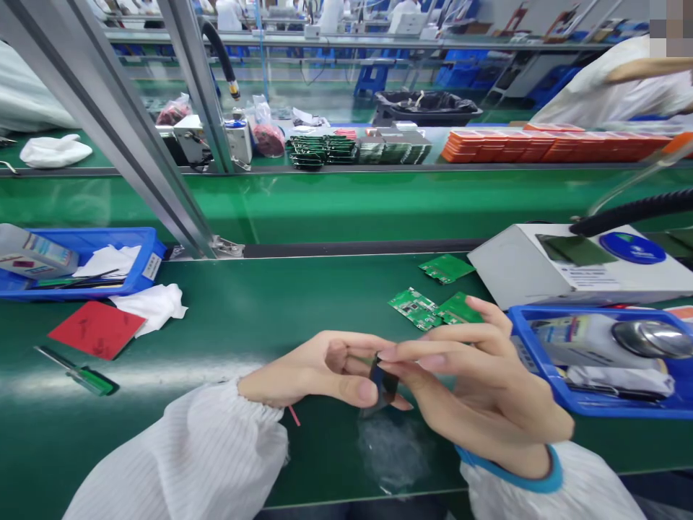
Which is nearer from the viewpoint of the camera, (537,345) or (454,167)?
(537,345)

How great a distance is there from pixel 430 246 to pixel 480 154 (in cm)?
46.5

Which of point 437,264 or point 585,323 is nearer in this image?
point 585,323

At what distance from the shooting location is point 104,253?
0.303 m

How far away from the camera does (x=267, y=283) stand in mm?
342

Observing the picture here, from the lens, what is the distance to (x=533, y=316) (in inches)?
15.39

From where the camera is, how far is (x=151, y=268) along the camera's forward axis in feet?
0.988

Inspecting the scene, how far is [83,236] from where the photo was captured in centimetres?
29.2

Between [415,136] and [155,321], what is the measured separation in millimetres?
813

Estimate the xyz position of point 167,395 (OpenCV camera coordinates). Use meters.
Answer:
(-0.202, 0.205, 0.227)

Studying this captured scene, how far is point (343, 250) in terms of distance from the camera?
41.4cm

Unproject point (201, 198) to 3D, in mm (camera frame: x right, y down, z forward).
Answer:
(-439, -249, 629)

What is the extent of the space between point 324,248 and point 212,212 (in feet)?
1.667

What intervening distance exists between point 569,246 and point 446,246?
151 mm

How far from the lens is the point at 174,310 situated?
0.272 m

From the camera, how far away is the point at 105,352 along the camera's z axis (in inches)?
9.22

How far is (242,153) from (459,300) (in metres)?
0.626

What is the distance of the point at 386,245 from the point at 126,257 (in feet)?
1.452

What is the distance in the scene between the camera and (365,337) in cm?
21.5

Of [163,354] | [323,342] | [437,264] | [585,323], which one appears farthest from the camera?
[437,264]

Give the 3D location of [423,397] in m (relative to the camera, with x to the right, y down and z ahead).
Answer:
(0.046, 0.113, 0.155)

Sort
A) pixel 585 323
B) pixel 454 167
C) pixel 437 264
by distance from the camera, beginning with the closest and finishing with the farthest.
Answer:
pixel 585 323 → pixel 437 264 → pixel 454 167

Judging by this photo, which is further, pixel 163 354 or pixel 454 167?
pixel 454 167
